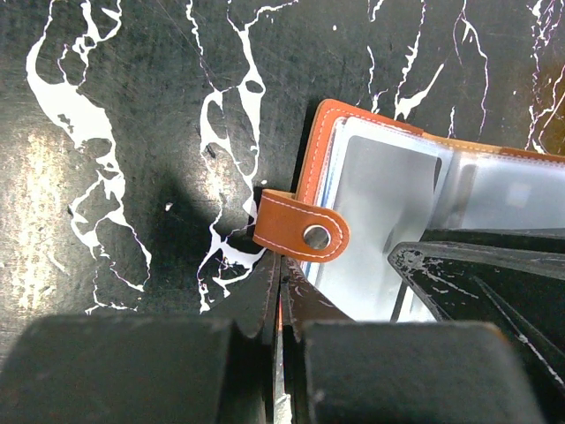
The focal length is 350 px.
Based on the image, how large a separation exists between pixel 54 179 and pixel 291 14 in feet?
0.350

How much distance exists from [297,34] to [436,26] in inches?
2.88

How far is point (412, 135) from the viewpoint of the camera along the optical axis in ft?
0.502

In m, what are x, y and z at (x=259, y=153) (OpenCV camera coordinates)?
(-0.010, -0.025, 0.141)

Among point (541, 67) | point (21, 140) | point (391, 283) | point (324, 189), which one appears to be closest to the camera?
point (21, 140)

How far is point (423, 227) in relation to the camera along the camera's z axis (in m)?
0.166

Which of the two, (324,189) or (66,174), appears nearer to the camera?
(66,174)

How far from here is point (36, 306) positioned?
0.120 metres

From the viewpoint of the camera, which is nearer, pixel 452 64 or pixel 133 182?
pixel 133 182

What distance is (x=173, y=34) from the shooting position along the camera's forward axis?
12.0 cm

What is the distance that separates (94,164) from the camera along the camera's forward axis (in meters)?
0.119

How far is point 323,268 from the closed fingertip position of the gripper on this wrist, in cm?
2.0

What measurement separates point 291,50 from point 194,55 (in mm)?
39

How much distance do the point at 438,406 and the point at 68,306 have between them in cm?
13.4

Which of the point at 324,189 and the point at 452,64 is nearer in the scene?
the point at 324,189

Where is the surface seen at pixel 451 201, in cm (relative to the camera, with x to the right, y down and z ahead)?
(8.2, -0.7, 16.7)

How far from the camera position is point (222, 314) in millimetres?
80

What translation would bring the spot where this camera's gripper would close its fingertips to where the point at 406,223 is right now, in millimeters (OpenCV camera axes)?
(60, -16, 13)

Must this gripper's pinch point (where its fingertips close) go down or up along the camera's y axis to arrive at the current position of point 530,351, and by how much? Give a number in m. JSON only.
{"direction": "down", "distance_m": 0.026}

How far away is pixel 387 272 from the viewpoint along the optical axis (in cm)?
16.5

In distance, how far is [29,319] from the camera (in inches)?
4.73

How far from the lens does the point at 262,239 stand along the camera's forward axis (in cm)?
13.8

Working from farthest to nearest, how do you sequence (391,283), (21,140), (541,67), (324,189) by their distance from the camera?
(541,67), (391,283), (324,189), (21,140)

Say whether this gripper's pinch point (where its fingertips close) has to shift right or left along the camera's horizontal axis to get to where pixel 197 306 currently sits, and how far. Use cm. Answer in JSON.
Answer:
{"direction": "left", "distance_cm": 3.4}

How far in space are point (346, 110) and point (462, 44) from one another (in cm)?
8.1

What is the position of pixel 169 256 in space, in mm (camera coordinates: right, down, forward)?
(-45, 16, 135)

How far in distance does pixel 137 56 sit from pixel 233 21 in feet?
0.123
